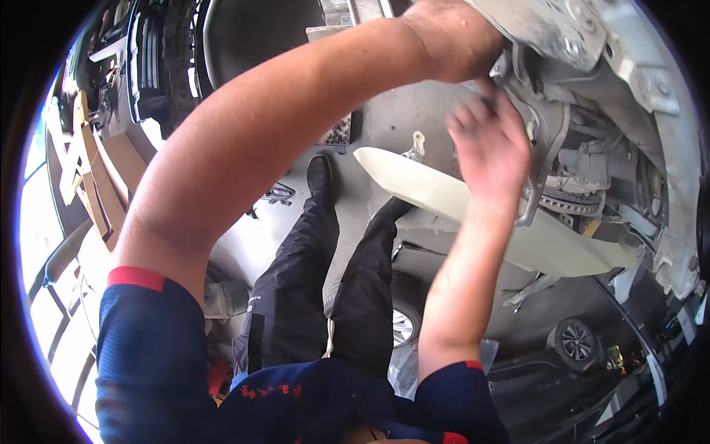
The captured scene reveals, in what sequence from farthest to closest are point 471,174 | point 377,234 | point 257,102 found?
point 377,234 > point 471,174 > point 257,102

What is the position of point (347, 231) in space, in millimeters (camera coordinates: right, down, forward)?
(-109, 16, 1142)

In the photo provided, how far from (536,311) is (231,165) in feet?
7.591

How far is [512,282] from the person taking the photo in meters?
1.217

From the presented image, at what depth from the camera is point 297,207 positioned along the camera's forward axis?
3.576ft

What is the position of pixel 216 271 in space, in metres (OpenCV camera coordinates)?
(-1.034, 0.291, 1.263)

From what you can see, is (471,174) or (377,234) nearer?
(471,174)

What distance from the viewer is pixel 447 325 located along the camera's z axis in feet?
0.909

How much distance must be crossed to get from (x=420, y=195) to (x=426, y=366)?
55.3cm

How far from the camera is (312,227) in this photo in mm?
797

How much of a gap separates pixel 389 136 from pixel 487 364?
1.649 metres

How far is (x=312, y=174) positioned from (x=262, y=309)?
0.649m

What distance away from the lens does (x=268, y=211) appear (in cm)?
119.6

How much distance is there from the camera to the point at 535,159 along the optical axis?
26.0 centimetres

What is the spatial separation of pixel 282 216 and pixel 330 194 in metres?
0.365

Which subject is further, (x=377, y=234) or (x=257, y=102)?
(x=377, y=234)

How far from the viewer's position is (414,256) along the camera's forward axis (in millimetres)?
1166

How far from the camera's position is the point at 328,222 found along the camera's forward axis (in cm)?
87.6

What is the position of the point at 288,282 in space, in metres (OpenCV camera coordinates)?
(-0.210, 0.140, 0.554)

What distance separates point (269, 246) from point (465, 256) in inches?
47.77

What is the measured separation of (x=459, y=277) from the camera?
27.3cm

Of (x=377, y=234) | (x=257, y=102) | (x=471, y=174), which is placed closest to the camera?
(x=257, y=102)
